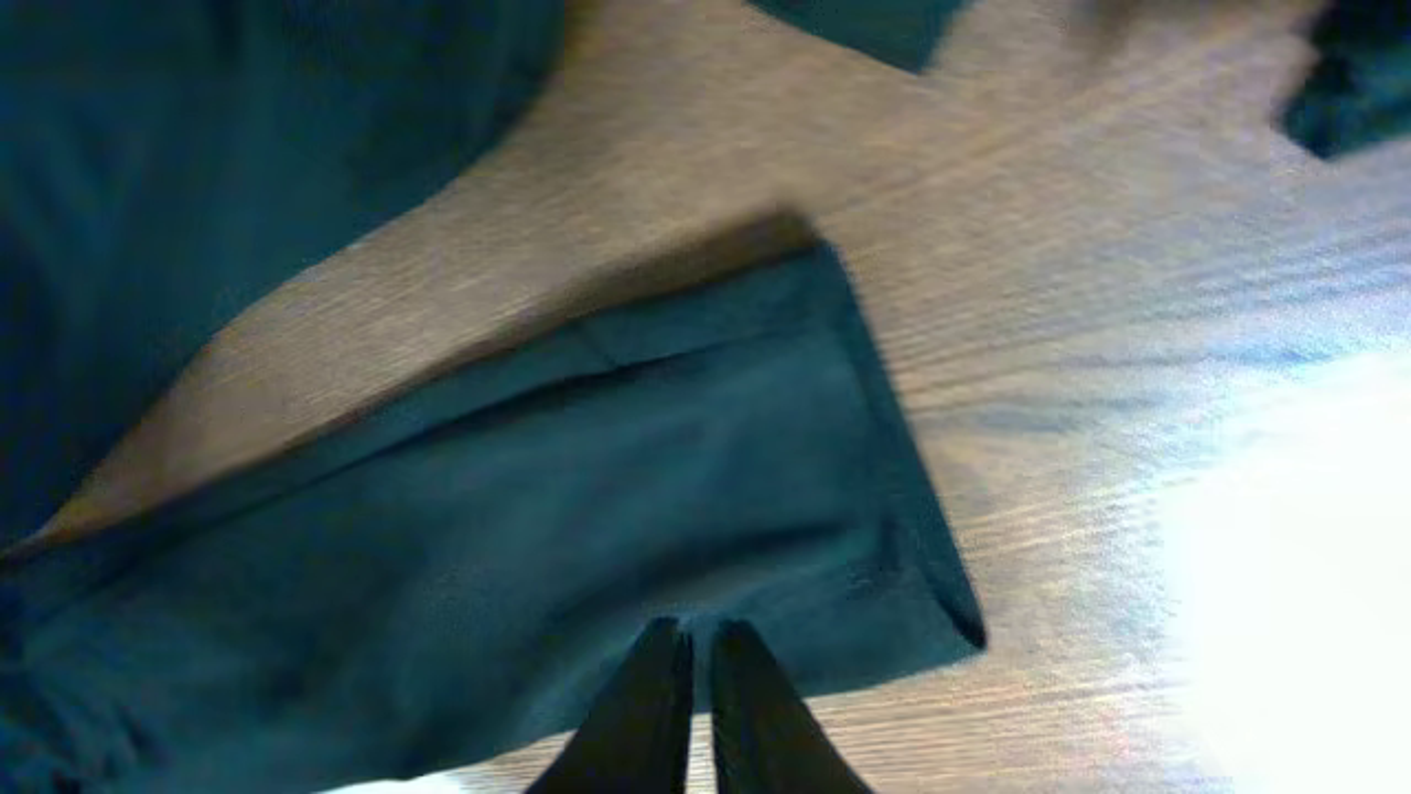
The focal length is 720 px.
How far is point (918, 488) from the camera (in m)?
0.190
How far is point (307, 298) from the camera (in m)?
0.240
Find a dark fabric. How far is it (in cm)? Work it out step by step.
Position in the image: (356, 620)
Endpoints: (401, 399), (507, 747)
Apparent size = √((507 − 401)² + (747 − 399)²) = 364 px
Real size ≈ 12.9 cm
Depth = focal length × real size / apparent size = 720 × 12.9 / 364 = 25.5 cm
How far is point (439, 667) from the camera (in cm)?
25.7
